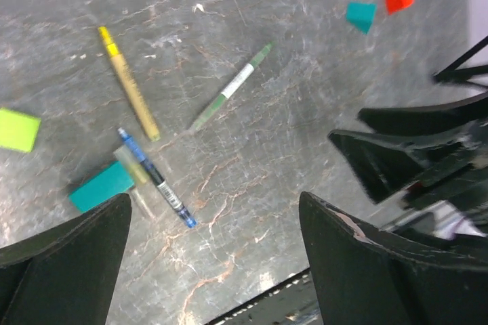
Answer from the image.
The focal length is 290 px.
Q1. A horizontal line sweeps down the photo from the top edge. Which of the teal block located at (112,183) or the green pen located at (224,96) does it touch first?
A1. the green pen

Q2. Assuming the lens faces north, is the teal block located at (112,183) east or west of the green pen located at (224,96)?
A2. west

Q3. If the image were flipped top-to-bottom, would the green pen located at (224,96) lie to the right or left of the teal block located at (112,183)?
A3. right

Q4. Measuring the gap starting at the blue pen located at (167,193) and ending at the gripper, which direction would the ruler point, from the camera's view, right or left?
A4. right

Q5. Which of the green pen located at (224,96) or the teal block located at (112,183) leaves more empty space between itself and the bottom of the image?
A5. the green pen

